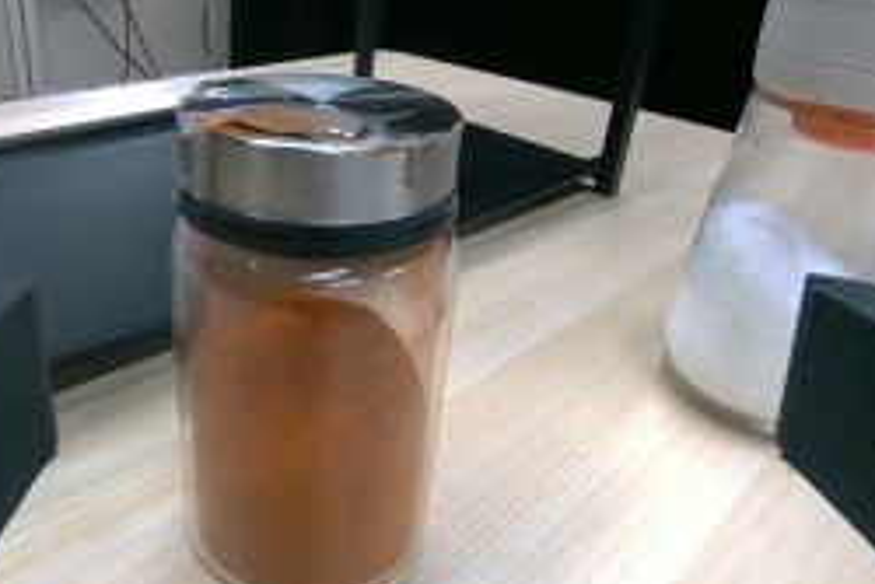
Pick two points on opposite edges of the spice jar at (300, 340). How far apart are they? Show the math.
True size: about 5.0 cm
Endpoints: (176, 337), (445, 344)
Apparent size = sqrt((445 - 176)^2 + (344 - 337)^2) = 269 px
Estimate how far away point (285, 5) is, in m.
1.435
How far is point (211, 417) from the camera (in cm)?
14.2
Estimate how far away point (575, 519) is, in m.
0.187
